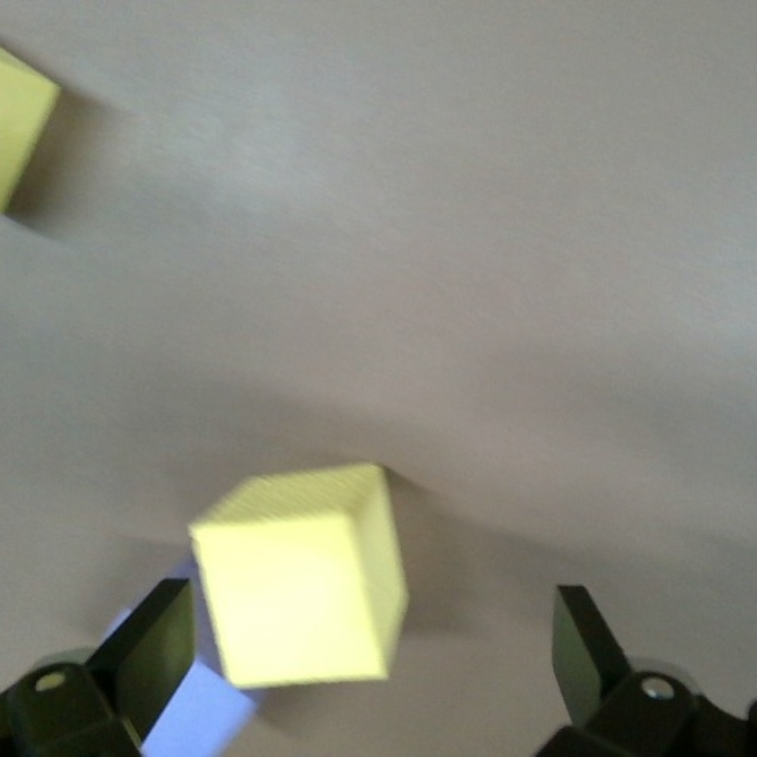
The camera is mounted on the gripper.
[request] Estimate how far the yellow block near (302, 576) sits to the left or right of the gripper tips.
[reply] left by 2.9 cm
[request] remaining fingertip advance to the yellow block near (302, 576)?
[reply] 5.2 cm
